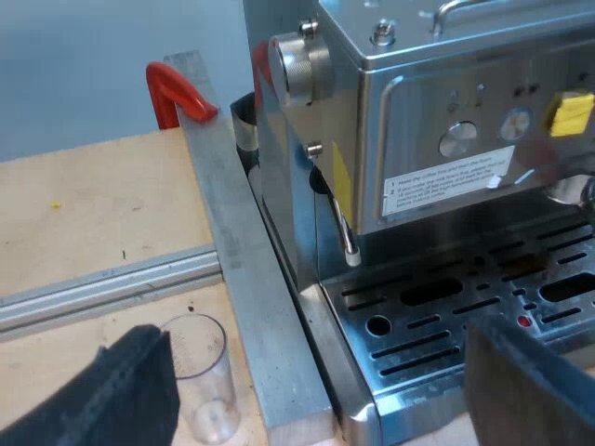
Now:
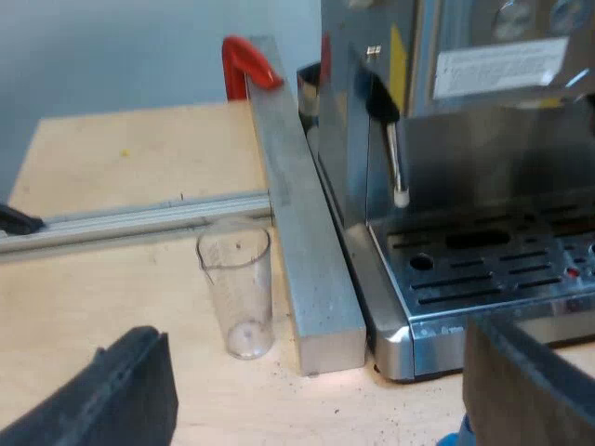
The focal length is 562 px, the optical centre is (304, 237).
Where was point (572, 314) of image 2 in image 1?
hidden
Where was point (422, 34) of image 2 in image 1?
[366, 168]
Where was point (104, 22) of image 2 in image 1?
[14, 38]
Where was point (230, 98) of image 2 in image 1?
[161, 129]
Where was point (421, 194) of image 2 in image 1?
[373, 249]
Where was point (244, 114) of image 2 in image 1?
[178, 148]
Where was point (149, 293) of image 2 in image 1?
hidden
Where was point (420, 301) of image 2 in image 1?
[382, 372]
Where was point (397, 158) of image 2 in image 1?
[345, 224]
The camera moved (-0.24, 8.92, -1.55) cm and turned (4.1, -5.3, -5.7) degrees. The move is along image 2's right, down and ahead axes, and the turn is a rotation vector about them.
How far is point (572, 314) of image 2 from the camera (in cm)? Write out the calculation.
In image 1: hidden, so can't triangulate
Estimated depth ≈ 42.2 cm
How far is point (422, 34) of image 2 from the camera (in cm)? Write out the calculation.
In image 1: (366, 168)
Lens distortion: small
Without the rotation = (366, 168) rotated by (-4.1, 5.3, 5.7) degrees = (423, 217)
Disparity in y = 217 - 34 = 183 px
Pixels from centre = 217 - 237 = -20 px
Depth = (focal length × move down - pixels from centre × move ahead) / disparity = (562 × 8.92 - (-20) × (-1.55)) / 183 = (5013.04 - 31) / 183 = 4982.04 / 183 = 27.2 cm
